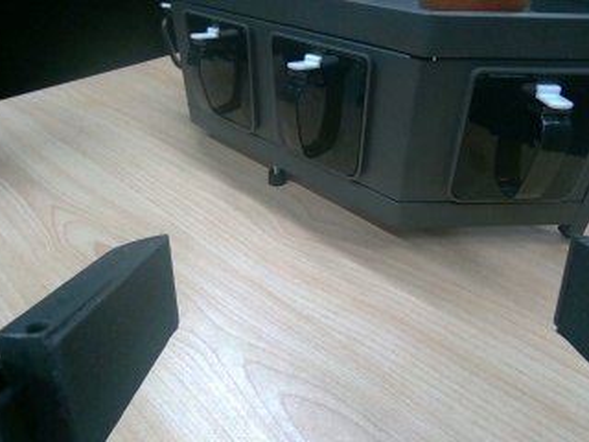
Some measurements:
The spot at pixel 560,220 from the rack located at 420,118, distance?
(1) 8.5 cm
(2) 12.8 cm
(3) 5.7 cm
(2)
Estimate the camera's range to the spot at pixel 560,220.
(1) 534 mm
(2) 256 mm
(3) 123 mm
(2)
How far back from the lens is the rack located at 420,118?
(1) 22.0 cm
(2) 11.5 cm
(1)
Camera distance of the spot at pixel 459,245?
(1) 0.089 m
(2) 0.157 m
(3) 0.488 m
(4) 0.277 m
(4)
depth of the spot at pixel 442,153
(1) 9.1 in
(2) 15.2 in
(1)
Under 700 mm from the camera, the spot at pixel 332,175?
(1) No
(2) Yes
(2)
